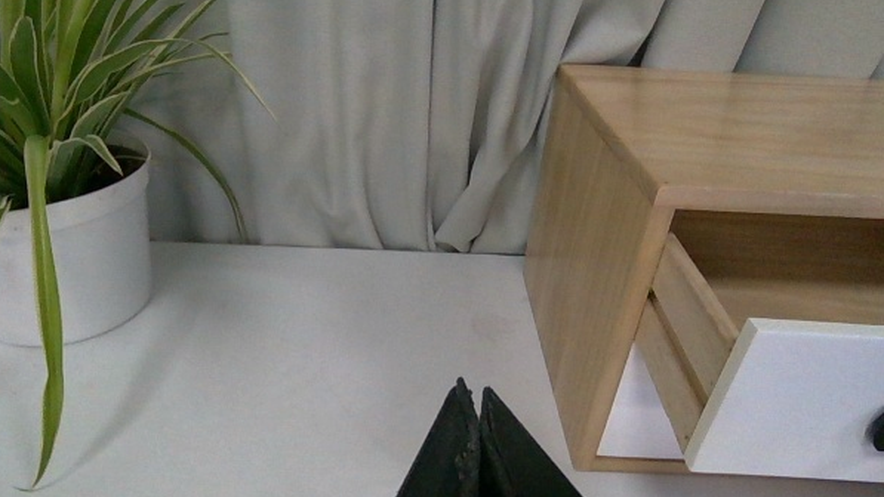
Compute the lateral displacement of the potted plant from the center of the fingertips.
Left 25.6 cm.
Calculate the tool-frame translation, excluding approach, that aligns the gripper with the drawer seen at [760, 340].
Right 11.7 cm / down 5.3 cm.
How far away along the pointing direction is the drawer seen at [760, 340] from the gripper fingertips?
9.7 cm.
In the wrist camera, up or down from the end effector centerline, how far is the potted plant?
Up 2.0 cm.
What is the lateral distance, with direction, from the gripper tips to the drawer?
Right 11.7 cm.
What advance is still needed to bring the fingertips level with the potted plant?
35.6 cm.
